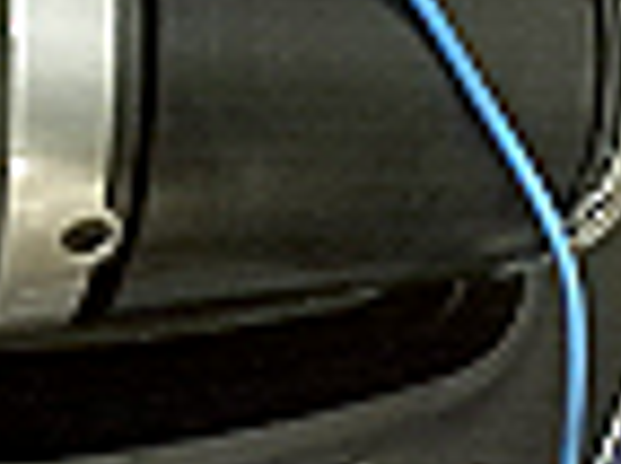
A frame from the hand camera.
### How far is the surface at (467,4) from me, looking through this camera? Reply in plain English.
It's roughly 0.176 m from the lens.

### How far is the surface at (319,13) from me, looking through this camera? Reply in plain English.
It's roughly 0.156 m from the lens.

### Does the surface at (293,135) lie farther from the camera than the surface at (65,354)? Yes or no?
no

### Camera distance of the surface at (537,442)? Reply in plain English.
The surface at (537,442) sits about 0.335 m away.

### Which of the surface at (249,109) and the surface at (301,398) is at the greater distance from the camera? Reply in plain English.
The surface at (301,398).

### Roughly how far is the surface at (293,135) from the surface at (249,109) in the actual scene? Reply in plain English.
They're about 0.011 m apart.

